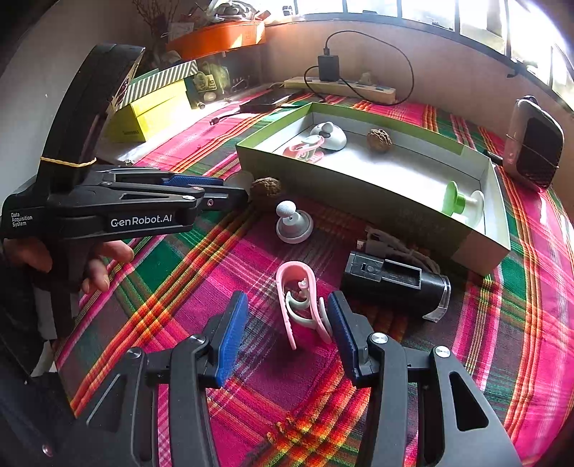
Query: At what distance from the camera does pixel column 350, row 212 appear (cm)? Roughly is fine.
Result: Looks like 16 cm.
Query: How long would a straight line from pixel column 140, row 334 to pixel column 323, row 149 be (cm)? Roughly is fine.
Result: Straight line: 25 cm.
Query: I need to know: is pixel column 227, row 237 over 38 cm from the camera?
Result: no
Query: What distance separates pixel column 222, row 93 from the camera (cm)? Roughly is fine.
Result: Approximately 47 cm.
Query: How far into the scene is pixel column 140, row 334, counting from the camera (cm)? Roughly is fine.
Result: Somewhere near 12 cm.
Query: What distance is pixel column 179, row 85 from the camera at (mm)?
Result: 363 mm from the camera.
